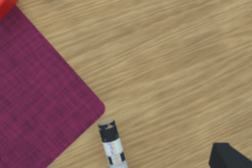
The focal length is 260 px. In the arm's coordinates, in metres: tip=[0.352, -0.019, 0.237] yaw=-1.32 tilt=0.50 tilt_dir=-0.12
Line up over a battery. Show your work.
Battery: pixel (114, 153)
Spot straight below the gripper: (70, 106)
Offset right in the picture ≈ 0.043 m
Offset up in the picture ≈ -0.045 m
Picture right, in the arm's axes = (cos(yaw), sin(yaw)) = (cos(-1.32), sin(-1.32)) = (0.248, -0.969)
Picture up, in the arm's axes = (-sin(yaw), cos(yaw)) = (0.969, 0.248)
Move = offset right * picture right + offset up * picture up = 0.043 * (0.248, -0.969) + (-0.045) * (0.969, 0.248) = (-0.033, -0.053) m
Goal = tip + move = (0.352, -0.019) + (-0.033, -0.053) = (0.319, -0.072) m
Length of the move = sqrt((-0.033)^2 + (-0.053)^2) = 0.062 m
Lined up before the move (within 0.02 m)? 0.062 >= 0.02, so no
